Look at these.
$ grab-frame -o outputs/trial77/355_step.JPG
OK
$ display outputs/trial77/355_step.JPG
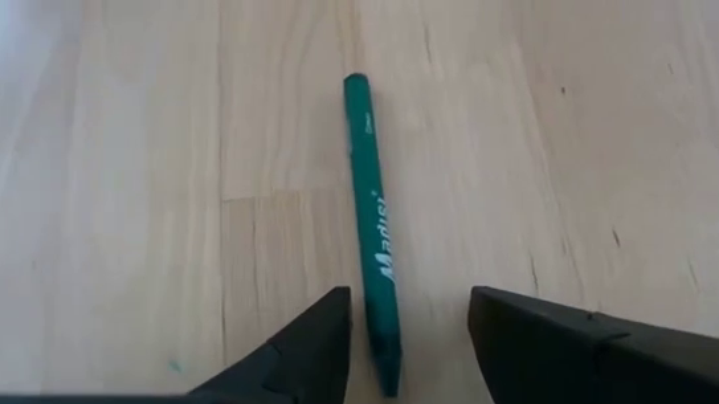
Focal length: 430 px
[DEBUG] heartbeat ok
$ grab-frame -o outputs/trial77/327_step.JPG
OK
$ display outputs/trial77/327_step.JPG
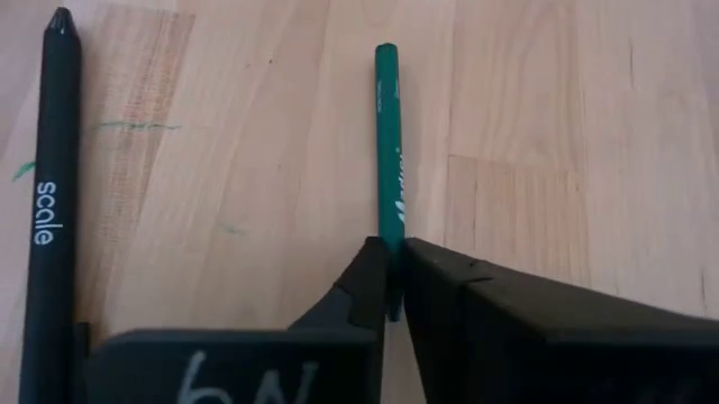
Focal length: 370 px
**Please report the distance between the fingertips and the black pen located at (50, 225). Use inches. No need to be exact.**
4 in

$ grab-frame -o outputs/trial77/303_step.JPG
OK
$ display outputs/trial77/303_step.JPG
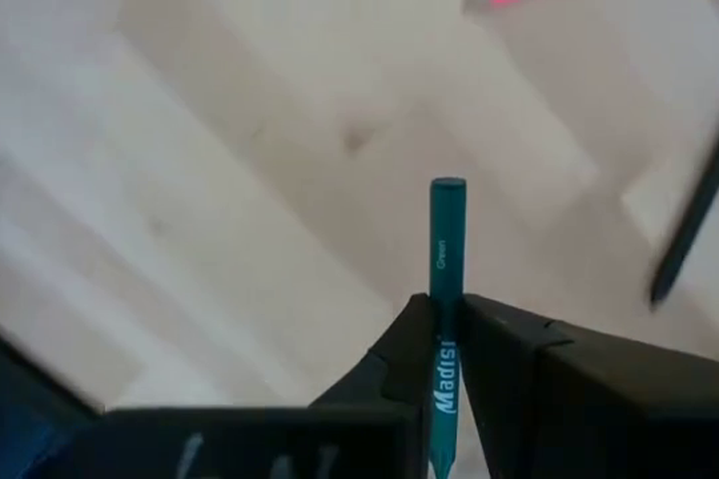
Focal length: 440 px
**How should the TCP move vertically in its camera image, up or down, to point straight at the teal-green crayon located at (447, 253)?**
up

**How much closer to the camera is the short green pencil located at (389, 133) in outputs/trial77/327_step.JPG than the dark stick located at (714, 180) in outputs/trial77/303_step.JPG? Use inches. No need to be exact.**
5 in

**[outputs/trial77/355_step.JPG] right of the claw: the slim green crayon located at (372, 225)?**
no

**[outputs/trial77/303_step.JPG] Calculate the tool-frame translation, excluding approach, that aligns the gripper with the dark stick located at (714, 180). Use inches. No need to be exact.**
right 6 in and up 0 in

